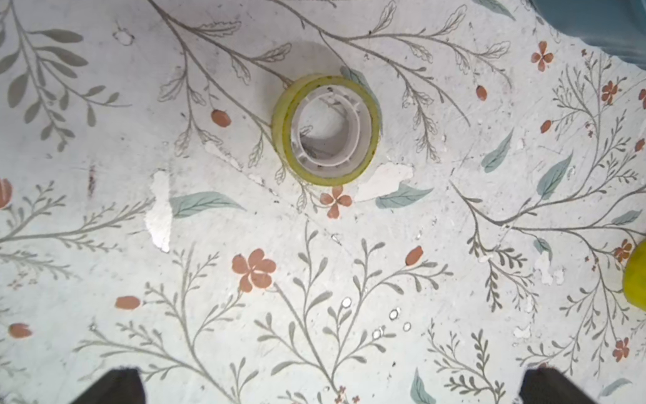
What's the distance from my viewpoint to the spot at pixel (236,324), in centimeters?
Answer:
That's 19.6 cm.
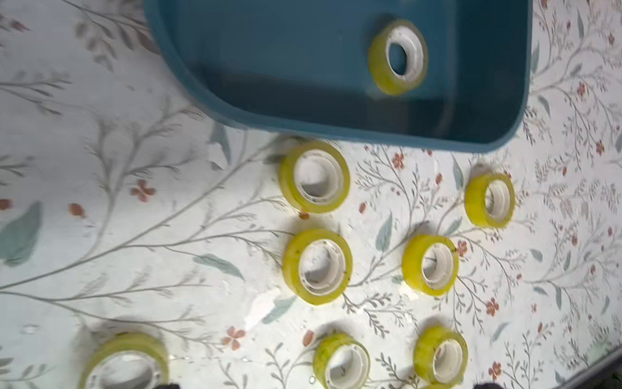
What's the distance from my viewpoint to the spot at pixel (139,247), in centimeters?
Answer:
That's 19.7 cm.
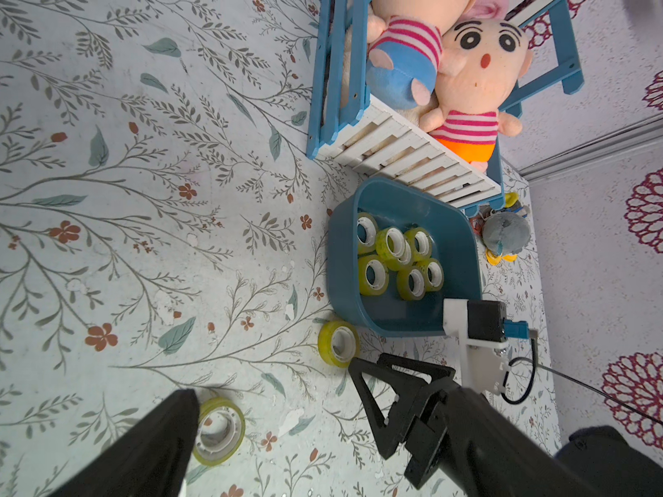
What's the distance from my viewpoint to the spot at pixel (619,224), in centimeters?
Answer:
That's 70.2 cm.
